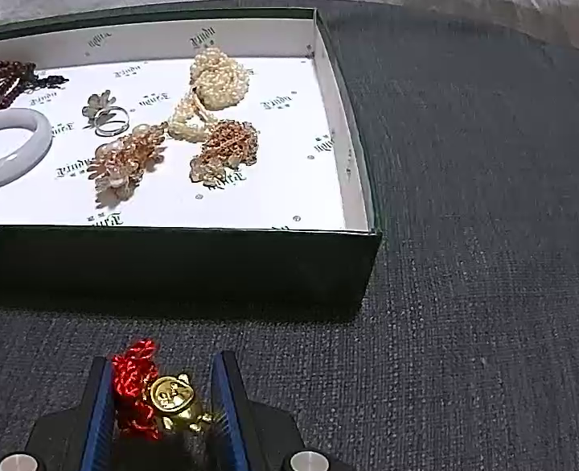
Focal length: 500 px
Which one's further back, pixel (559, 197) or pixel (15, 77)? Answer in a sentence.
Of pixel (559, 197) and pixel (15, 77), the camera is farther from pixel (15, 77).

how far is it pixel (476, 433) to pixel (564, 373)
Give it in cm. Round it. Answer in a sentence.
The distance from pixel (476, 433) to pixel (564, 373) is 5 centimeters.

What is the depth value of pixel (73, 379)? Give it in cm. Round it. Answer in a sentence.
From the viewpoint of this photo, pixel (73, 379) is 15 centimeters away.

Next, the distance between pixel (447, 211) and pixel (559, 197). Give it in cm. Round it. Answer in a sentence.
distance from pixel (447, 211) to pixel (559, 197) is roughly 8 centimeters

